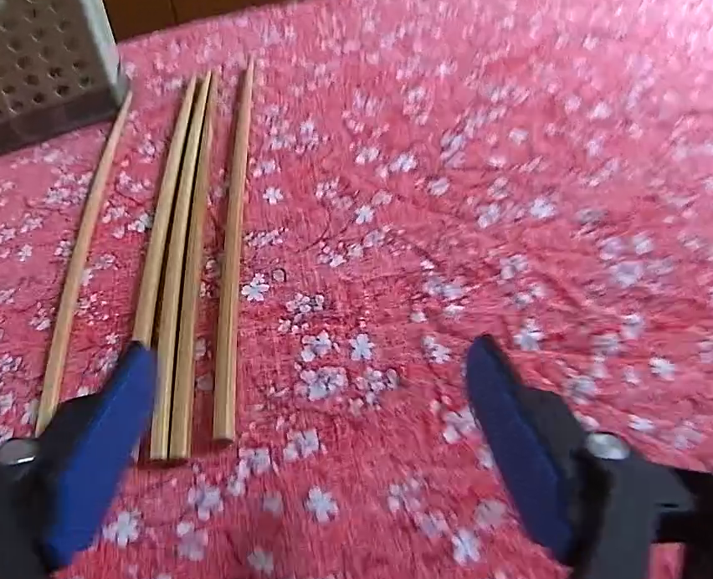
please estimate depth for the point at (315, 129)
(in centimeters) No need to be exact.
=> 27 cm
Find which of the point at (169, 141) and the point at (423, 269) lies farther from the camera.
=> the point at (169, 141)
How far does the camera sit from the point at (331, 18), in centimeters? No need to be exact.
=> 37 cm
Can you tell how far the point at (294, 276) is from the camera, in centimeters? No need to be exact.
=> 20 cm
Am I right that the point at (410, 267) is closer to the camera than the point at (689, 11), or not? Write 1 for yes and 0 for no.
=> 1
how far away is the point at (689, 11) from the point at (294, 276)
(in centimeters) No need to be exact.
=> 47 cm
